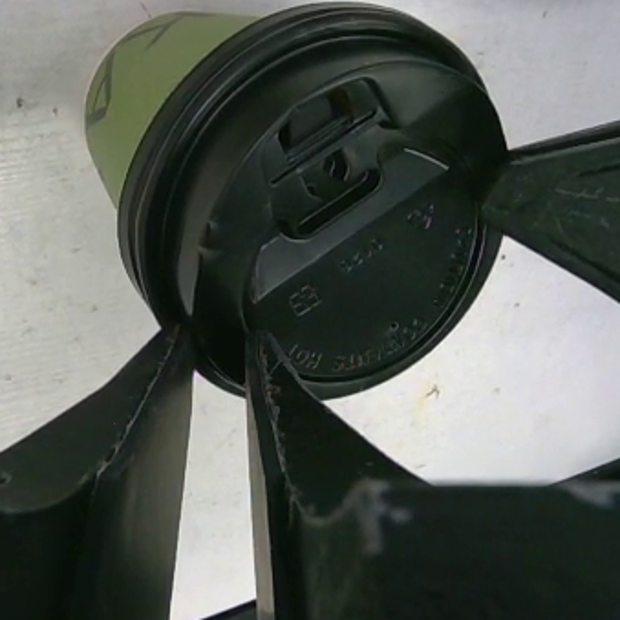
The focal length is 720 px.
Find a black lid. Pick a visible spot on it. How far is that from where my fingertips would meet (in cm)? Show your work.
Where the fingertips would meet: pixel (215, 343), depth ≈ 14.9 cm
Black lid: pixel (310, 174), depth ≈ 13.9 cm
Forward = object depth - fingertip depth = 13.9 - 14.9 = -1.0 cm
Right of the fingertips ≈ 1.9 cm
Down from the fingertips ≈ -3.4 cm
Distance = √(forward² + right² + down²) = √((-1.0)² + 1.9² + (-3.4)²) = 4.0 cm
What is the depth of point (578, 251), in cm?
14.1
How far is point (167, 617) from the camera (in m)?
0.113
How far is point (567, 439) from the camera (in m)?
0.437
